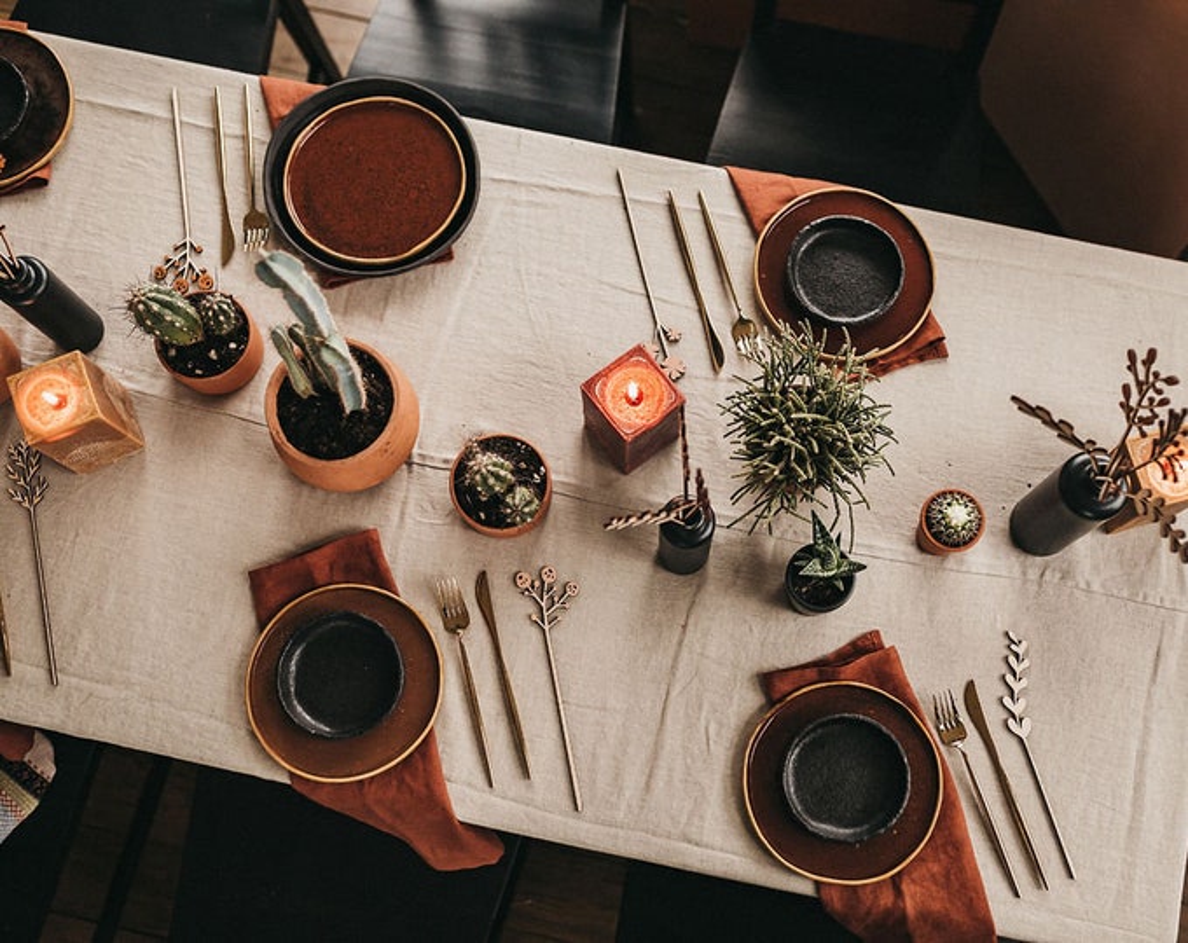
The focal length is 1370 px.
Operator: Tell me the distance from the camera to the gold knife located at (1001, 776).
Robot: 138 cm.
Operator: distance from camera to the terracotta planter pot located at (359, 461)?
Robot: 135 cm.
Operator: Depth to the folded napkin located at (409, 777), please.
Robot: 138 cm.
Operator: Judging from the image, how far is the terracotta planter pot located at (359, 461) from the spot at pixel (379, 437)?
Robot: 3 cm.
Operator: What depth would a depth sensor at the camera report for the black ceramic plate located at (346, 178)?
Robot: 152 cm.
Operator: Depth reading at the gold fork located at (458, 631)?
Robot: 141 cm.
